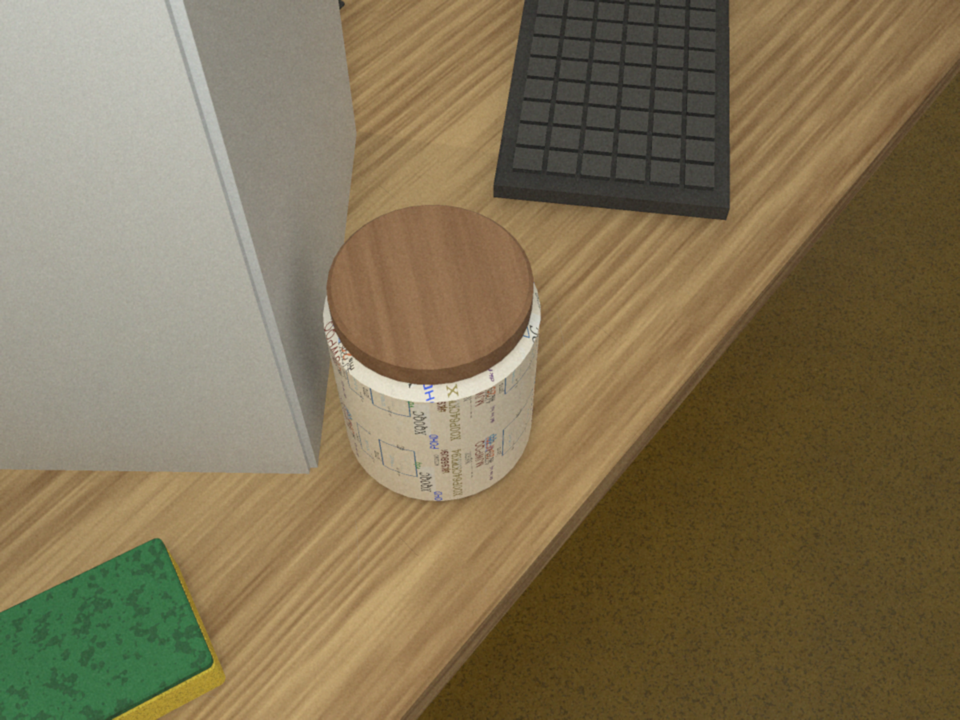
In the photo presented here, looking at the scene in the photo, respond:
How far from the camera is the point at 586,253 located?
55.3cm

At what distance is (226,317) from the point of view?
375mm

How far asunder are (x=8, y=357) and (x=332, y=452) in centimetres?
15.1

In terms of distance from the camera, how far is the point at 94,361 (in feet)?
1.316

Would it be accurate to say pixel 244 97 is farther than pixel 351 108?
No

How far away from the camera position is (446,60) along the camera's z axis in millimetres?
639

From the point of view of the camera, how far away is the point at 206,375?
1.341ft

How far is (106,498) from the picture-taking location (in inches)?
18.63

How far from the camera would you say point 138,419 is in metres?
0.440

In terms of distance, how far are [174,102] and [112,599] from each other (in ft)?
0.729

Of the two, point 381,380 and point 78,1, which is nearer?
point 78,1

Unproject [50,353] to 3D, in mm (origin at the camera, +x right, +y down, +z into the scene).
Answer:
(-167, -3, 397)

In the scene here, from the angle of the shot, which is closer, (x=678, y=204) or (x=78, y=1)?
(x=78, y=1)

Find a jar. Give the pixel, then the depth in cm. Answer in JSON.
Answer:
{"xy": [434, 349], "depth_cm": 38.2}

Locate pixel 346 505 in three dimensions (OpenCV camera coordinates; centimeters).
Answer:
(-6.2, 6.7, 47.1)

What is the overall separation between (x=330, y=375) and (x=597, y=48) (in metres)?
0.269

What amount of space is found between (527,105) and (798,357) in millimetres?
774

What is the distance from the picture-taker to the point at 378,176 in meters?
0.584
